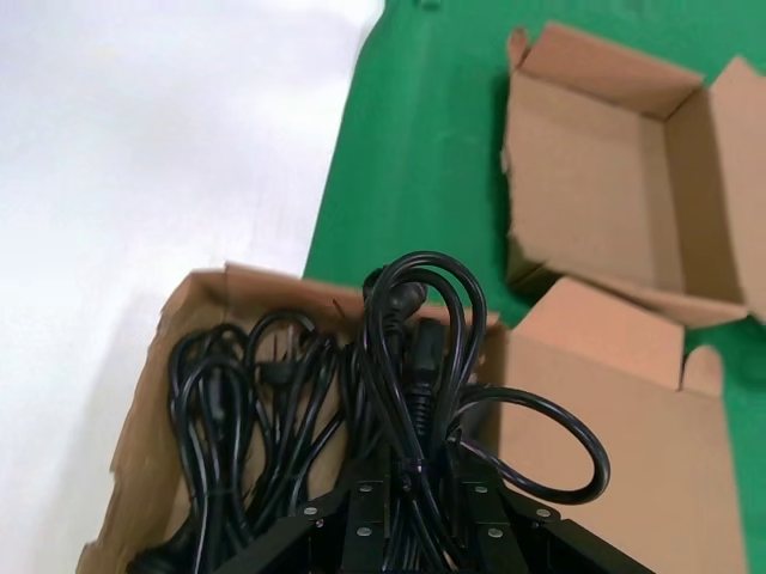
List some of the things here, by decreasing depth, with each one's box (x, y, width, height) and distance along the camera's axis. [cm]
brown cardboard box: [504, 24, 262, 302]; 46.1 cm
brown cardboard box: [78, 267, 668, 307]; 33.3 cm

